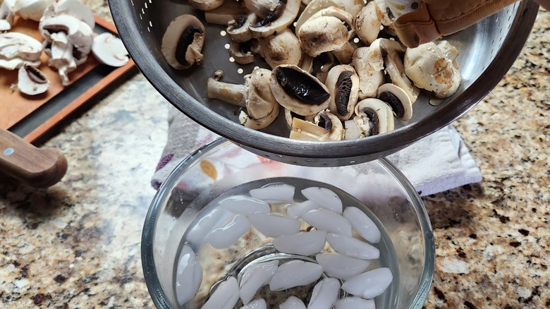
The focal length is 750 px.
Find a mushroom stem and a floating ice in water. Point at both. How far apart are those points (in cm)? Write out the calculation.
Mushroom stem: at (226, 92), depth ≈ 58.7 cm
Floating ice in water: at (187, 275), depth ≈ 59.8 cm
Gap across the image ≈ 14.8 cm
Depth gap = 59.8 - 58.7 = 1.1 cm
Total distance = sqrt(gap across the image^2 + depth gap^2) = sqrt(14.8^2 + 1.1^2) = 14.8 cm
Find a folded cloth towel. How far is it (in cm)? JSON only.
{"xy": [411, 160], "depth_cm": 67.5}
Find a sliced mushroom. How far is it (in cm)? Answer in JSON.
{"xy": [248, 97], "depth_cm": 56.2}
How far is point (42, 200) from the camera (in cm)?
68.5
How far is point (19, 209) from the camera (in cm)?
68.0
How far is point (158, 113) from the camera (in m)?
0.750
